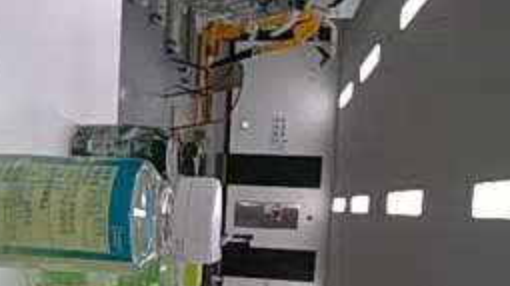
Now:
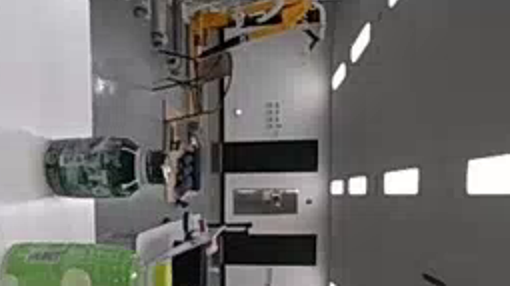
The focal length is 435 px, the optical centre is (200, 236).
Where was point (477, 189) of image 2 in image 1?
[482, 212]
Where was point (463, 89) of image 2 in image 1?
[472, 113]
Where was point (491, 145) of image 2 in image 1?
[498, 169]
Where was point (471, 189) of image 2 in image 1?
[476, 212]
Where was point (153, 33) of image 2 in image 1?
[166, 40]
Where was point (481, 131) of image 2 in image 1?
[488, 155]
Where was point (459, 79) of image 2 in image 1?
[468, 103]
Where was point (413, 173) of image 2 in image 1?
[416, 194]
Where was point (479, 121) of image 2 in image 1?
[487, 145]
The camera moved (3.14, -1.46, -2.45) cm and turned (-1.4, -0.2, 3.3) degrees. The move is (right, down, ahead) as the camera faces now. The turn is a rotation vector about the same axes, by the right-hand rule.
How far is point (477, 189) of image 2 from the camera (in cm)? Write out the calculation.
Same point in image 1: (482, 212)
Lens distortion: small
With the camera's turn undone = (482, 212) rotated by (1.4, 0.2, -3.3) degrees = (483, 185)
Parallax in x = 483 - 477 = 6 px, too small to triangulate
Depth: about 334.3 cm
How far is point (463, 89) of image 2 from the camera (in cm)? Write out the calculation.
Same point in image 1: (472, 113)
Lens distortion: small
With the camera's turn undone = (472, 113) rotated by (1.4, 0.2, -3.3) degrees = (468, 85)
Parallax in x = 468 - 463 = 5 px, too small to triangulate
Depth: about 364.8 cm
